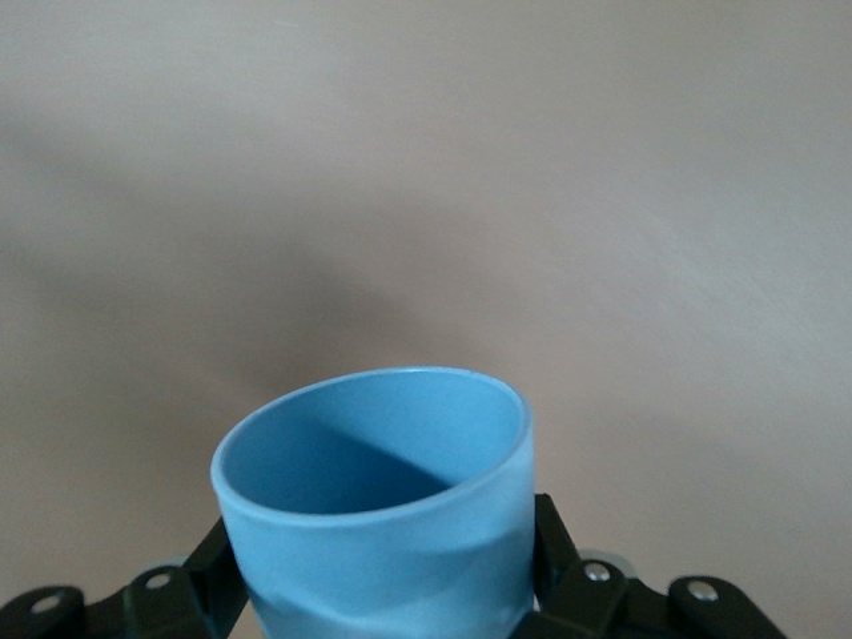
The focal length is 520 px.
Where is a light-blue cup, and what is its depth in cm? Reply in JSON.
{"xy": [377, 491], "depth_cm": 17.0}
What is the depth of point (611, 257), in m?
0.310
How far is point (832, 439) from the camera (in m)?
0.306
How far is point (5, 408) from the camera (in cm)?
40.8
